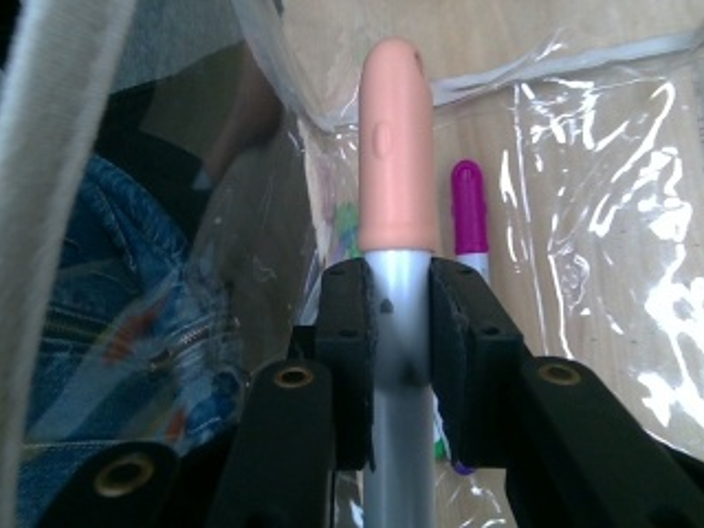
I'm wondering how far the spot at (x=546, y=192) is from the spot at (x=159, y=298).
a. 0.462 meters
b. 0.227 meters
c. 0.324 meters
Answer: b.
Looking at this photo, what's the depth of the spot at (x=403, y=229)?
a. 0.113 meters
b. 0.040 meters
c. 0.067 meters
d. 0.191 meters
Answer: a.
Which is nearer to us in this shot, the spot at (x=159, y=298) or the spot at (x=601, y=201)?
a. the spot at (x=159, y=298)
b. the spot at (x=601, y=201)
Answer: b.
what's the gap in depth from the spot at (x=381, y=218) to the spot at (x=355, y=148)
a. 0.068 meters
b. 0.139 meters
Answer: b.
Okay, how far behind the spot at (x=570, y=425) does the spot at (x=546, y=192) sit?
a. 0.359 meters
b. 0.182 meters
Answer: b.
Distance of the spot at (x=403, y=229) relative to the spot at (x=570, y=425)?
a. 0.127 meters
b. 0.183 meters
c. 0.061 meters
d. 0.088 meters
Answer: c.
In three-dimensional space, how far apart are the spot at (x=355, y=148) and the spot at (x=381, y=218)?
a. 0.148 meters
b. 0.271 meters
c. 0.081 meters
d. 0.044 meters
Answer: a.
